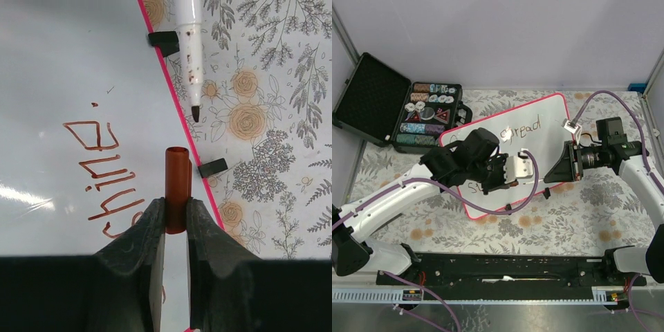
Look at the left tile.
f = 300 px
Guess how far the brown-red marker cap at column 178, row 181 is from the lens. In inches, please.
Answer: roughly 5.3 inches
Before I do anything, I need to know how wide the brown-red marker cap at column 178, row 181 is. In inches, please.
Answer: roughly 0.5 inches
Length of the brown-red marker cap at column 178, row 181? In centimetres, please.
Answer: roughly 4.0 centimetres
